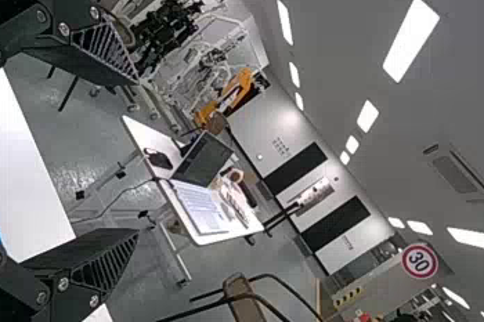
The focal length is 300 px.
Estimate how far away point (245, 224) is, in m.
1.678
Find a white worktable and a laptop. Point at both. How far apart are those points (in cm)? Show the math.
White worktable: at (32, 223), depth ~ 41.5 cm
Laptop: at (209, 152), depth ~ 126.2 cm
Offset in the image plane ~ 18.3 cm
Depth offset = 126.2 - 41.5 = 84.7 cm
Straight-line distance = sqrt(offset in the image plane**2 + depth offset**2) = sqrt(18.3**2 + 84.7**2) = 86.7 cm
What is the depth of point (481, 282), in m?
5.358
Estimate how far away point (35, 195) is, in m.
0.451
